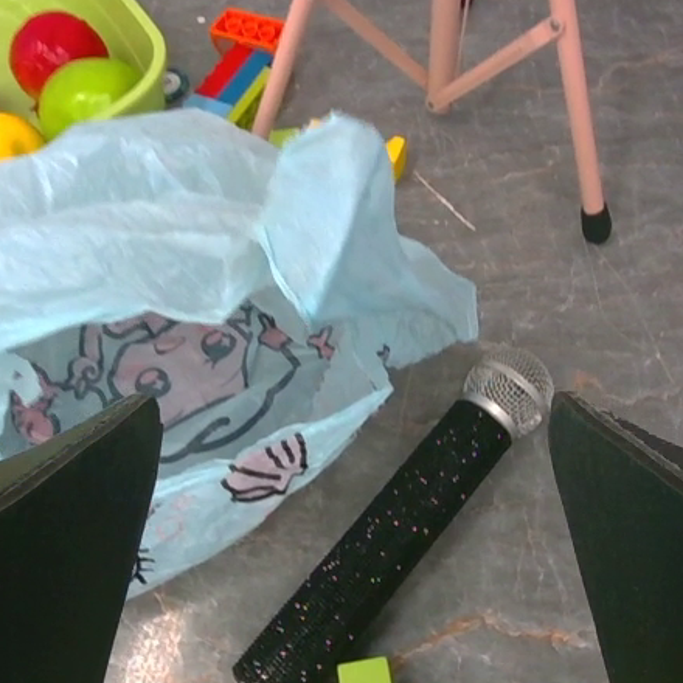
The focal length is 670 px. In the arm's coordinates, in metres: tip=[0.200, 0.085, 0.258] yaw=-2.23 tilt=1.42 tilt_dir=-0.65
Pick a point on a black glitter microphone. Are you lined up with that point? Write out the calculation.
Black glitter microphone: pixel (404, 530)
Spot straight below the gripper: (387, 585)
Offset right in the picture ≈ 0.010 m
Offset up in the picture ≈ 0.027 m
Picture right, in the arm's axes = (cos(yaw), sin(yaw)) = (cos(-2.23), sin(-2.23)) = (-0.612, -0.790)
Picture up, in the arm's axes = (-sin(yaw), cos(yaw)) = (0.790, -0.612)
Move = offset right * picture right + offset up * picture up = 0.010 * (-0.612, -0.790) + 0.027 * (0.790, -0.612) = (0.015, -0.024) m
Target = tip + move = (0.200, 0.085) + (0.015, -0.024) = (0.215, 0.061) m
Distance to move = sqrt(0.015^2 + (-0.024)^2) = 0.028 m
Lined up (within 0.02 m)? 0.028 >= 0.02, so no
